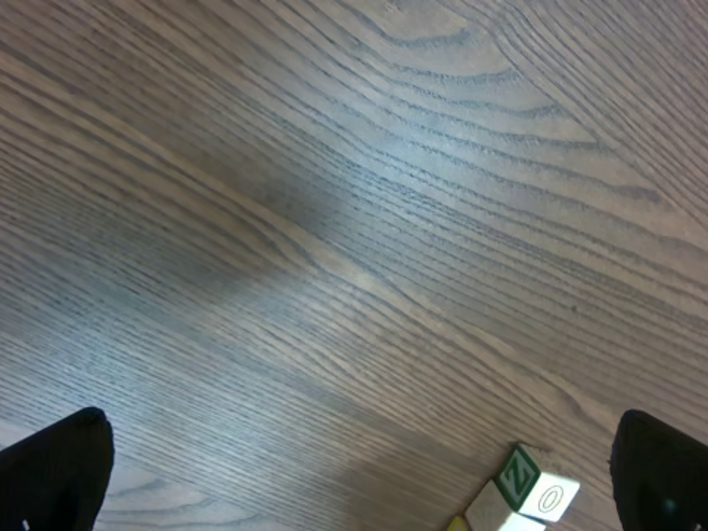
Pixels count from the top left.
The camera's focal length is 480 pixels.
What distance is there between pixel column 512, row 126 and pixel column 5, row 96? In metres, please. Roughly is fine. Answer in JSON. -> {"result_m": 0.23}
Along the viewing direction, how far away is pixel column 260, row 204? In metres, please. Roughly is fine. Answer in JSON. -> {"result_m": 0.23}
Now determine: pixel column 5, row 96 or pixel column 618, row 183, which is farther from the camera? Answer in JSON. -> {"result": "pixel column 618, row 183"}
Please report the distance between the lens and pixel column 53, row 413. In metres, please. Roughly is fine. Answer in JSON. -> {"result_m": 0.24}
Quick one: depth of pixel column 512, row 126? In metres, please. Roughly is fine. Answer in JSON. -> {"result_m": 0.24}
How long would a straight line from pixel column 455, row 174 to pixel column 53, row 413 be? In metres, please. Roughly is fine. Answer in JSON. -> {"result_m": 0.24}
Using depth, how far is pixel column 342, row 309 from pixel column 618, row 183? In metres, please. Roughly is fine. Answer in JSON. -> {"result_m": 0.17}
